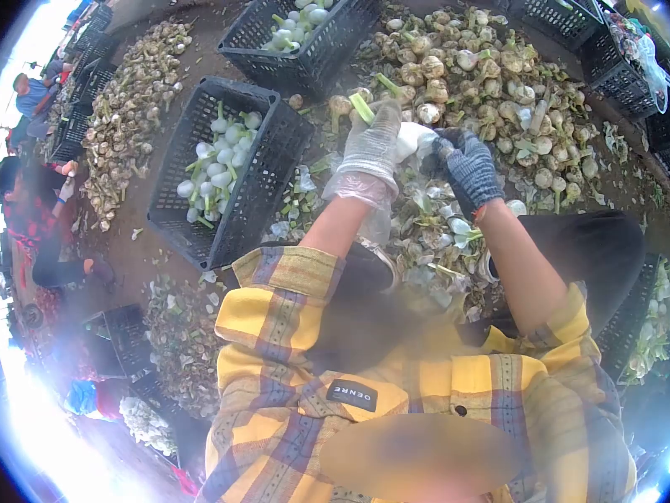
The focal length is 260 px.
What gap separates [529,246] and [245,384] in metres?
0.328

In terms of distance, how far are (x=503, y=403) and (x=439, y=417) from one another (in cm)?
6.4

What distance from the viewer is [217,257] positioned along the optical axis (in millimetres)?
582

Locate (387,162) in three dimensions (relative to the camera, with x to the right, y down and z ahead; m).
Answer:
(0.054, -0.092, 0.251)

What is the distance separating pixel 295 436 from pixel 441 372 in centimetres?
15.7

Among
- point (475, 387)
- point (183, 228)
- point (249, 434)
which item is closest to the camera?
point (249, 434)

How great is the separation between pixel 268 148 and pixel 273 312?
0.433 m

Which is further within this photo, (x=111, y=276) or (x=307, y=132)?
(x=111, y=276)

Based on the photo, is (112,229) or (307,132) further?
(112,229)

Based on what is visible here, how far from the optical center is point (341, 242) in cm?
27.3

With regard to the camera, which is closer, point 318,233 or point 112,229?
point 318,233

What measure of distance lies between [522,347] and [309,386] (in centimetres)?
26.2

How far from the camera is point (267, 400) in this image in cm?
20.0

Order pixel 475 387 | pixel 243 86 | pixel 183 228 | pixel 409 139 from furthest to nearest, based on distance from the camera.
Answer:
pixel 183 228, pixel 243 86, pixel 409 139, pixel 475 387

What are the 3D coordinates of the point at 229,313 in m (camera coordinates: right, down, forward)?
(-0.113, 0.066, 0.254)

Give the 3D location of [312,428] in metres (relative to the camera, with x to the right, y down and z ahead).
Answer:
(-0.022, 0.157, 0.190)

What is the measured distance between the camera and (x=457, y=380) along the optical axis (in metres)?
0.211

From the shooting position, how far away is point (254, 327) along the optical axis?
0.245 meters

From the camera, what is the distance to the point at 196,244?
24.86 inches

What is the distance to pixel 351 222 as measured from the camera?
0.277 meters

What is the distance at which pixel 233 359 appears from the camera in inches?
9.48

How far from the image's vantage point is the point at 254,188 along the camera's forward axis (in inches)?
23.54

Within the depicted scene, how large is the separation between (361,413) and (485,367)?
0.133m
